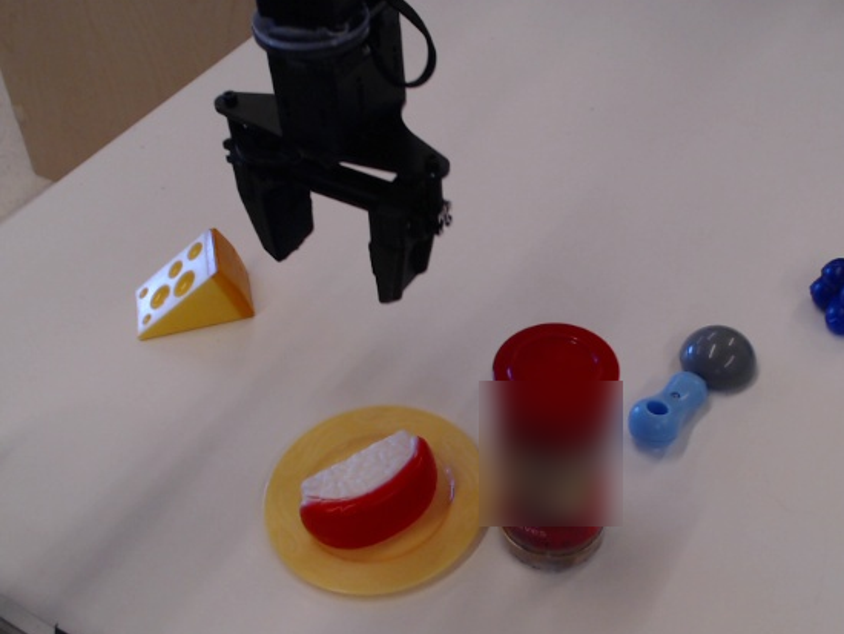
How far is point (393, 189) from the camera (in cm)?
34.3
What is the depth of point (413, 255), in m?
0.381
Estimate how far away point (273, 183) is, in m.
0.375
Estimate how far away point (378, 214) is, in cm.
34.3
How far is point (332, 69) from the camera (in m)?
0.314
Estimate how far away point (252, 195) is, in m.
0.373
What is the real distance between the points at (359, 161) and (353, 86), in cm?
2.6
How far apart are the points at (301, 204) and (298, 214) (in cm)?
0.4
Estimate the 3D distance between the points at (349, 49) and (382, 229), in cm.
6.7
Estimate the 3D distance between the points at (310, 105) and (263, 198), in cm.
5.8
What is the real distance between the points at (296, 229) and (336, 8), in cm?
12.0
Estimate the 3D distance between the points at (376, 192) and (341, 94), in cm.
4.2
